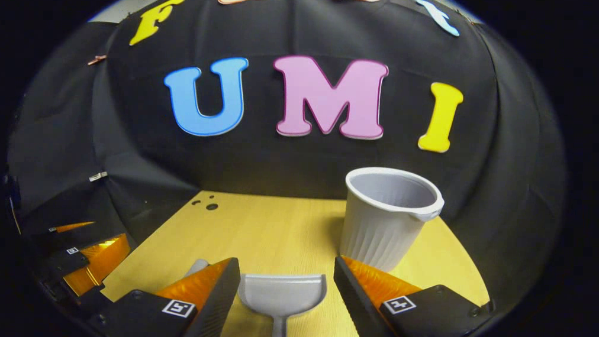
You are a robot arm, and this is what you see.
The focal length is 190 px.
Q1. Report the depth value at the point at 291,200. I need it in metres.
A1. 0.784 metres

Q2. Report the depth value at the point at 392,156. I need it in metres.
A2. 0.640 metres

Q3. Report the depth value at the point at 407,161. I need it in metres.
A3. 0.641 metres

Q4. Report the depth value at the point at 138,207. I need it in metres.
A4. 0.652 metres

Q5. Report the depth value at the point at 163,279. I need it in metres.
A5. 0.315 metres

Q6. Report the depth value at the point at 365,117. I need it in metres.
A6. 0.578 metres

